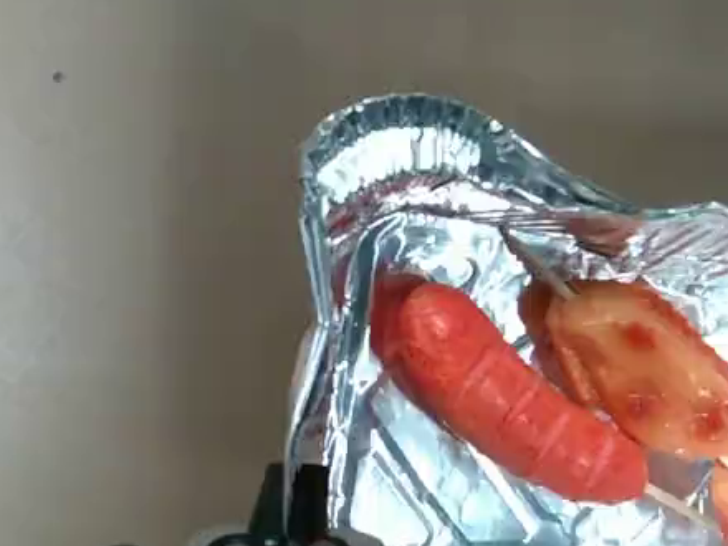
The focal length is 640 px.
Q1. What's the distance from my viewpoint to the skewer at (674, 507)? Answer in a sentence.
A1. The estimated depth of the skewer at (674, 507) from the camera is 22.2 cm.

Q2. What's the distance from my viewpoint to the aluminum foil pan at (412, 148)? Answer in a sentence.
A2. The estimated depth of the aluminum foil pan at (412, 148) from the camera is 16.1 cm.

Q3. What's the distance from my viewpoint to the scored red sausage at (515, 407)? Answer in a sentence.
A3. The estimated depth of the scored red sausage at (515, 407) from the camera is 18.5 cm.

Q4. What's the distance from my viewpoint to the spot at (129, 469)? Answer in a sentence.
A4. The estimated depth of the spot at (129, 469) from the camera is 23.2 cm.

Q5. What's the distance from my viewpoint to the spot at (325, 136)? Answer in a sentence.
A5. The estimated depth of the spot at (325, 136) from the camera is 16.5 cm.

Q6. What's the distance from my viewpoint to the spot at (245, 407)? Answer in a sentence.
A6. The estimated depth of the spot at (245, 407) from the camera is 23.3 cm.

